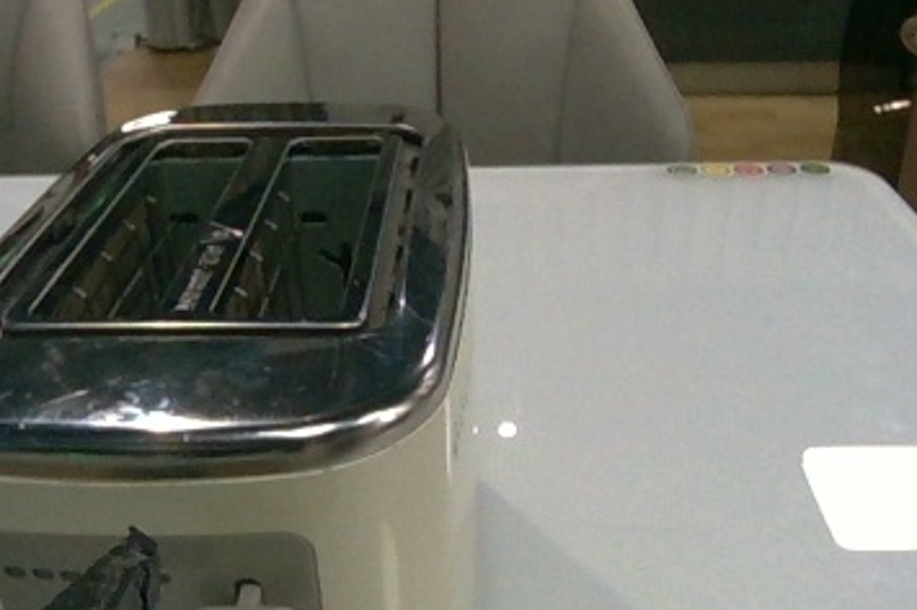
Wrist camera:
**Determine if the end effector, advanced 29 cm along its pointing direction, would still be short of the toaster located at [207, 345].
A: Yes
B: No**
B

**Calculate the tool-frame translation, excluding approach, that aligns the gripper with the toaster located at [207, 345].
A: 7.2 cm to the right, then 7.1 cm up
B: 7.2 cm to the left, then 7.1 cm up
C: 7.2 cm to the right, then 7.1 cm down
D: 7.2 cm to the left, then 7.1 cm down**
D

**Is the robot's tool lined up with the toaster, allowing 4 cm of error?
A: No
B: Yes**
A

